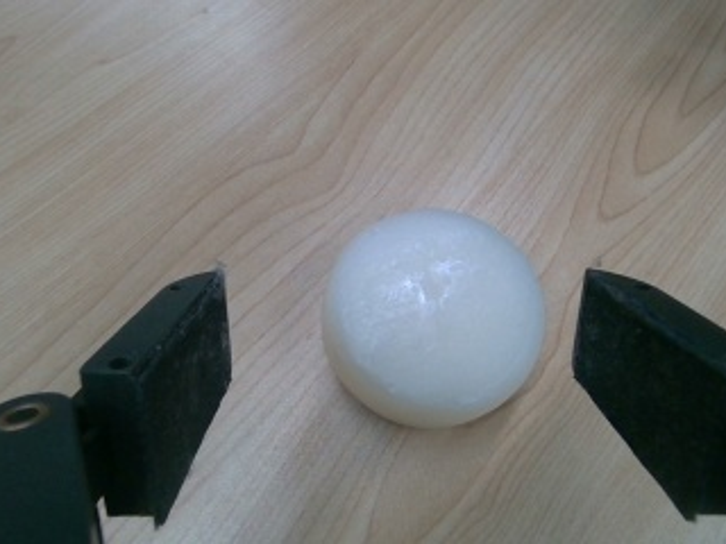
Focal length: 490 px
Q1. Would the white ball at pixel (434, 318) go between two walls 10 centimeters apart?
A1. yes

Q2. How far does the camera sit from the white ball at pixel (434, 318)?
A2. roughly 13.5 centimeters

